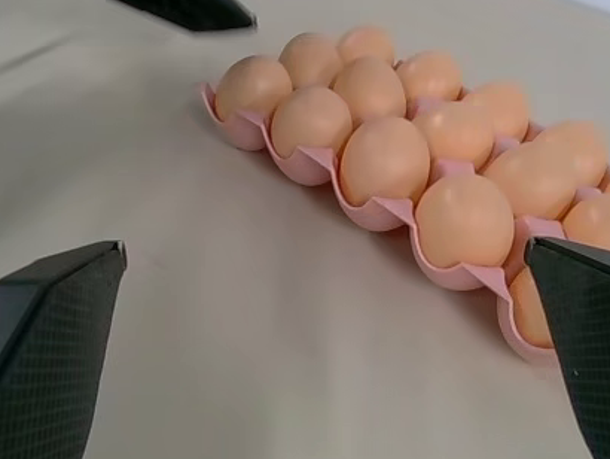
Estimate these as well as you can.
- carton (x, y): column 323, row 172
